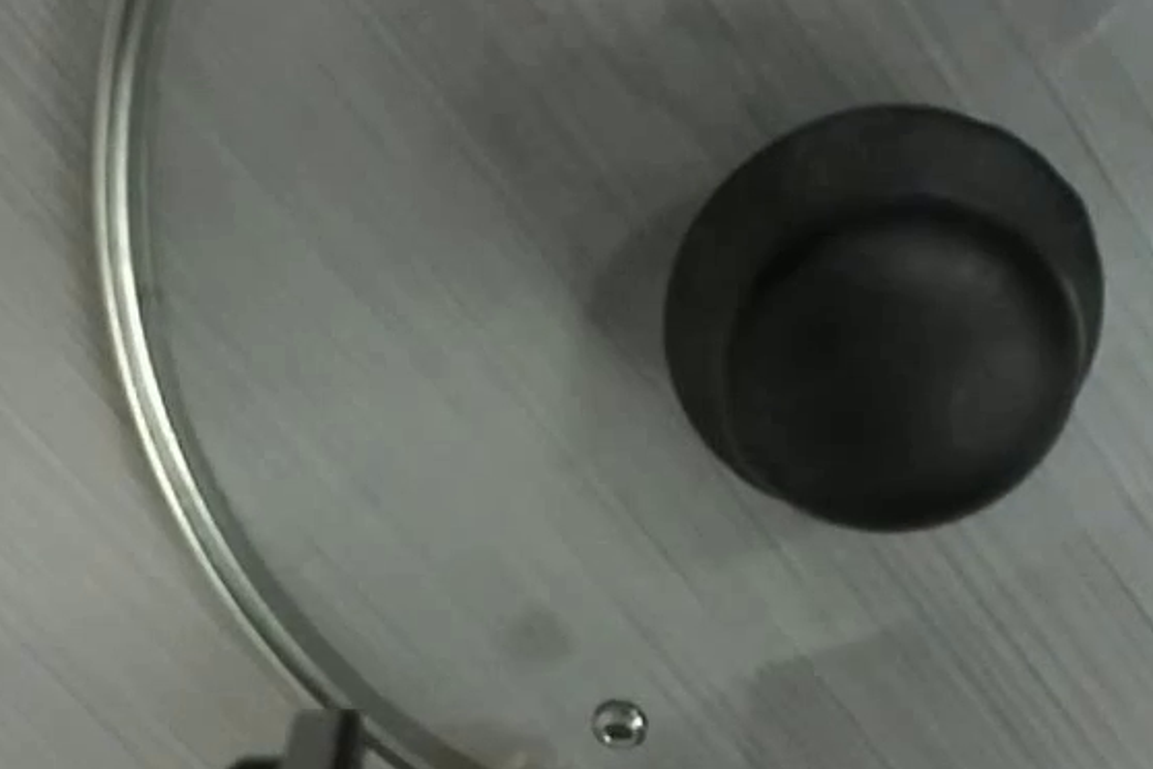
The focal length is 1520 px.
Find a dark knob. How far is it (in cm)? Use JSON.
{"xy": [883, 286], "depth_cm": 19.0}
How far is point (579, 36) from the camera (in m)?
0.235
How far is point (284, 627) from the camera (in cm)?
28.5
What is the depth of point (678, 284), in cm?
21.5
